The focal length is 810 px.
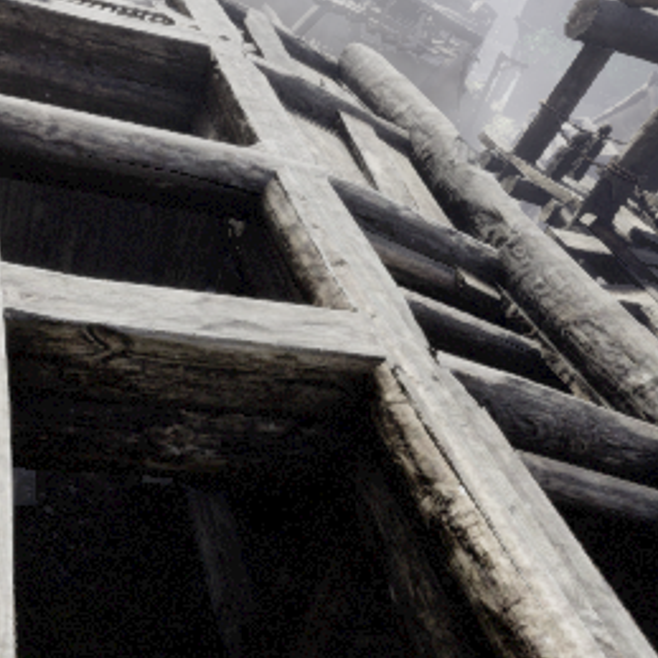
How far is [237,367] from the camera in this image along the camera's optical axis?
365 centimetres

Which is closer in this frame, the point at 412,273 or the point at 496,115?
the point at 412,273

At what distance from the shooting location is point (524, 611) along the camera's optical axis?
2753mm

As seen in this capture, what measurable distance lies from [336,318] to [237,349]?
65 centimetres

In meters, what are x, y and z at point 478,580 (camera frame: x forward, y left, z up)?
(2.96, -0.56, -0.95)

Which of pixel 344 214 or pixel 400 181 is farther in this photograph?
pixel 400 181

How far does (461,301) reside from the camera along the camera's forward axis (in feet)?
21.2

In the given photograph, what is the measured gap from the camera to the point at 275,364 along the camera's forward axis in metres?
3.72

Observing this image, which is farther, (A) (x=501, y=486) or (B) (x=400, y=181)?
(B) (x=400, y=181)

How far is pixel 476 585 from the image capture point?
117 inches

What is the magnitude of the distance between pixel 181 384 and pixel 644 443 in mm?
2740

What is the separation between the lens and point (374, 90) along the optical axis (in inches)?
363

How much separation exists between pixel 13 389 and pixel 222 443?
97cm

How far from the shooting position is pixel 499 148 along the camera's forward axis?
1346 centimetres

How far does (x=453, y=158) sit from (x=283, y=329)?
4.41 meters

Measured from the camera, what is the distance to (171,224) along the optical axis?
8.28 m

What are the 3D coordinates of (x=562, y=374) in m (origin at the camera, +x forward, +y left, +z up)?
(5.73, -1.58, -0.36)

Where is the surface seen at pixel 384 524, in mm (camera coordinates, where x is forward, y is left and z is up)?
(3664, -252, -911)

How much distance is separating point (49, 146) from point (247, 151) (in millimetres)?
1276

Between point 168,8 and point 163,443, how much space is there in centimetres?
638

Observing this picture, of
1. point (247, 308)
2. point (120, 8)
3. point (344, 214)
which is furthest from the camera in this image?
point (120, 8)

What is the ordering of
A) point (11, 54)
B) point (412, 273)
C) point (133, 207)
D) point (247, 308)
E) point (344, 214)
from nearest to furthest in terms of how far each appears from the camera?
point (247, 308) < point (344, 214) < point (412, 273) < point (11, 54) < point (133, 207)

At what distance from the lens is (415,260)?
6.17m
